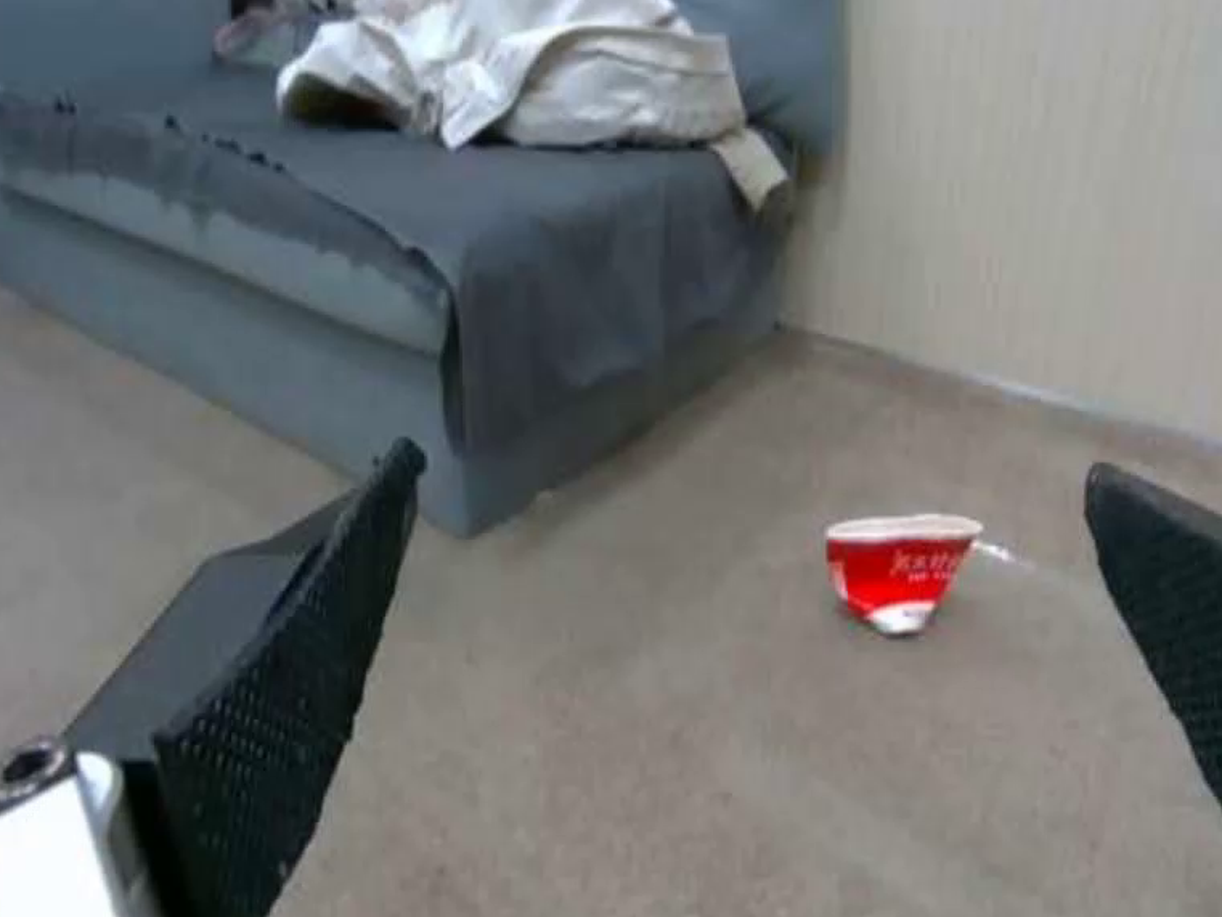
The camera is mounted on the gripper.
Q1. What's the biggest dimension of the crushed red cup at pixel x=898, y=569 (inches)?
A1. It's 5 in long.

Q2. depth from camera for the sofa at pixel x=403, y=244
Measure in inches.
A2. 30 in.

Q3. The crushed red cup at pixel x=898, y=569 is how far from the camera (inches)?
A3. The depth is 31 in.

